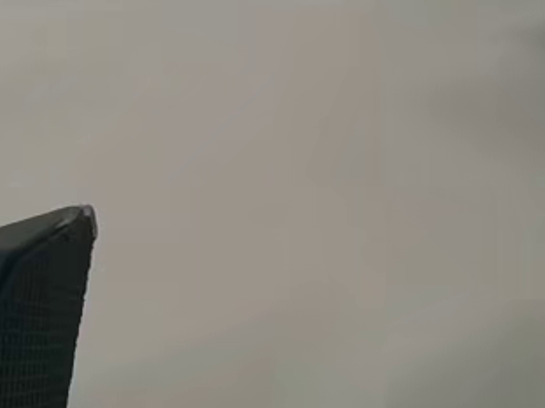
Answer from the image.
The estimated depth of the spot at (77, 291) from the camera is 0.095 m.
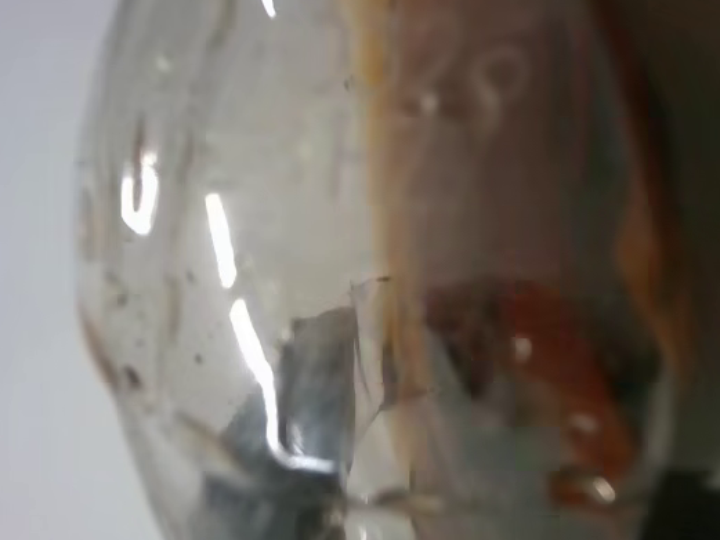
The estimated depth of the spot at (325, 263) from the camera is 0.181 m.
